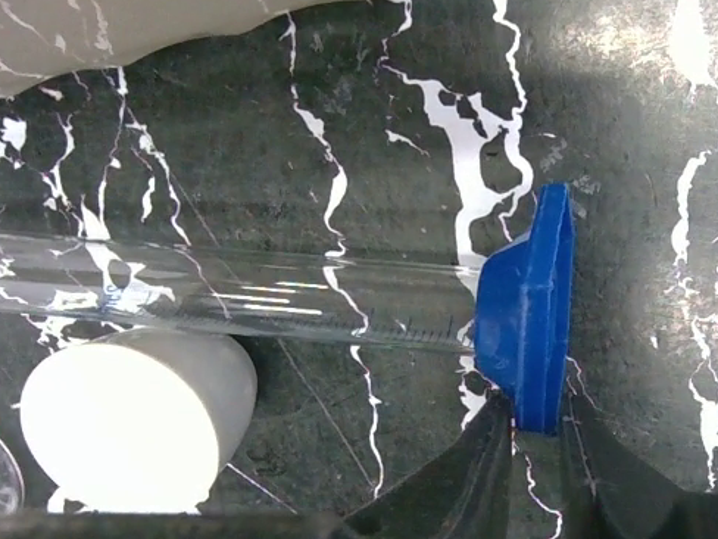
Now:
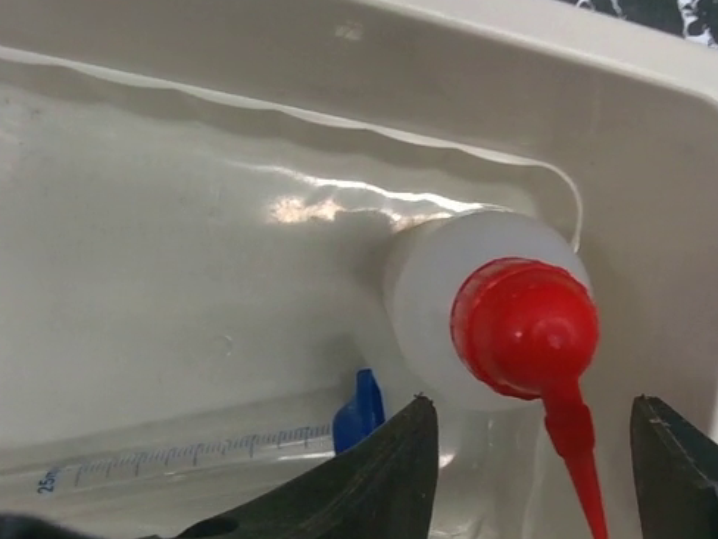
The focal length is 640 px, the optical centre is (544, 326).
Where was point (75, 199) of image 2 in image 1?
out of view
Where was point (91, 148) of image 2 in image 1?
out of view
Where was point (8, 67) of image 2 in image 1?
out of view
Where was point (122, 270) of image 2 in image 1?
out of view
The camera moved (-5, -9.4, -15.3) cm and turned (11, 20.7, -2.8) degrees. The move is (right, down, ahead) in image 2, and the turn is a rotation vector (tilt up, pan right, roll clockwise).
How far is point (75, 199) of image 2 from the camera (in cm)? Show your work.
Match in image 1: out of view, so can't triangulate
Estimated depth ≈ 23.3 cm
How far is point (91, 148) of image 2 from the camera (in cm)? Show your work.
Match in image 1: out of view, so can't triangulate
Estimated depth ≈ 23.1 cm
